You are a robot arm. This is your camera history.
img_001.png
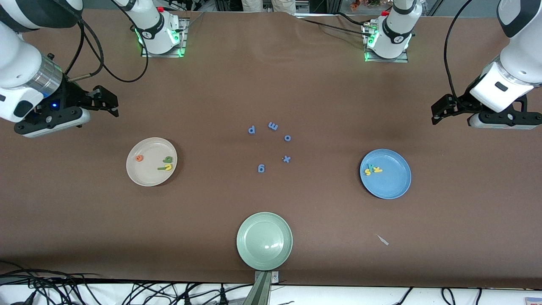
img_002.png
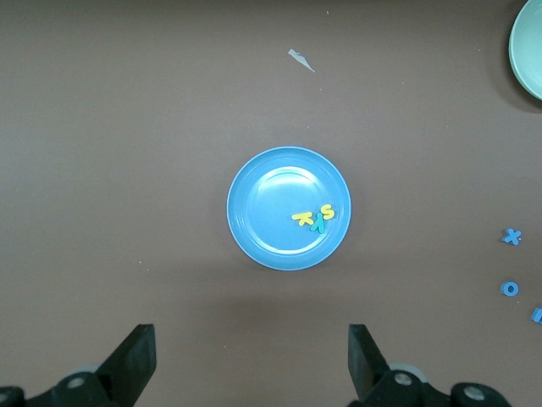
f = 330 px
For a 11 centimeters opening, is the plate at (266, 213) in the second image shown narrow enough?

No

